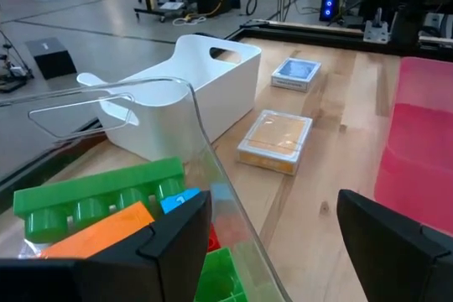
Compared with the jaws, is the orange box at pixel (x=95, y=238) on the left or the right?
left
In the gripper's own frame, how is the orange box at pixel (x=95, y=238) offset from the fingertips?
11.7cm left, 6.2cm down and 5.7cm forward
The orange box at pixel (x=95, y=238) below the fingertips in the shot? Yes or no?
yes
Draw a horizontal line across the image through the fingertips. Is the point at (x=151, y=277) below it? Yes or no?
yes
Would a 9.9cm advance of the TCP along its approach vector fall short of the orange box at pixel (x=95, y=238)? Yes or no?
no
